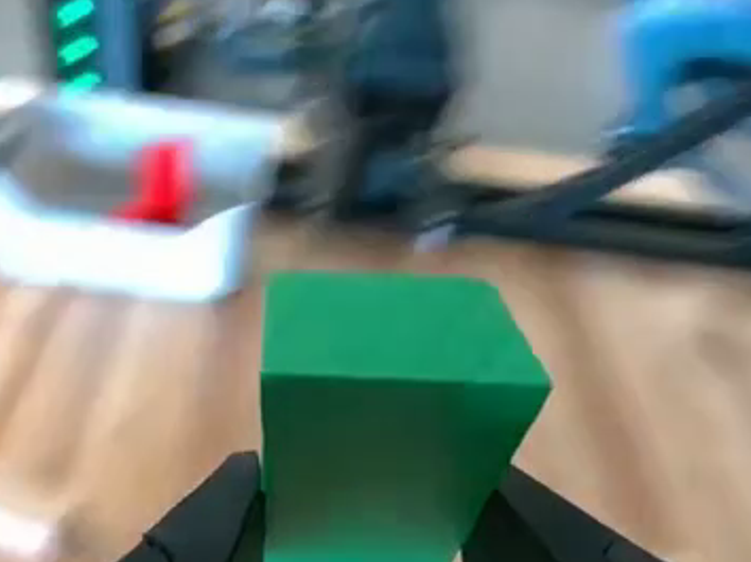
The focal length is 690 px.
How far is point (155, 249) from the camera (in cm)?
47.7
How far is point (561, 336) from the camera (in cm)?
53.2
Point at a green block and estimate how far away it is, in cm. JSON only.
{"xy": [406, 382], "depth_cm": 7.0}
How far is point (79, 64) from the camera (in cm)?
220.8
